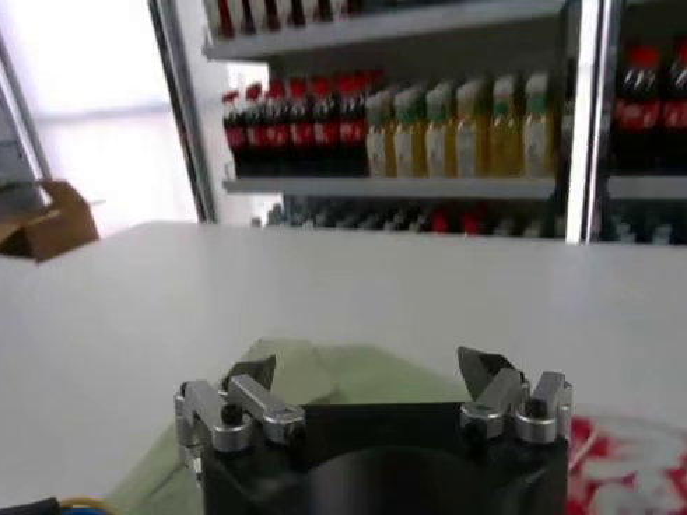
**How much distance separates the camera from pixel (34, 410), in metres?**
Pixel (34, 410) sits about 0.341 metres away.

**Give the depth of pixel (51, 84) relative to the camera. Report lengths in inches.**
93.6 inches from the camera.

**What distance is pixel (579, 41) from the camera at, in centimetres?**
Roughly 75.7 centimetres.

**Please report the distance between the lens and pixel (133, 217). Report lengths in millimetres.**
I'd estimate 2507 millimetres.

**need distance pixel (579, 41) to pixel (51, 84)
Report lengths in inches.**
Estimated: 100.2 inches.

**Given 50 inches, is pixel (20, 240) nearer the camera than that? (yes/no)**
no

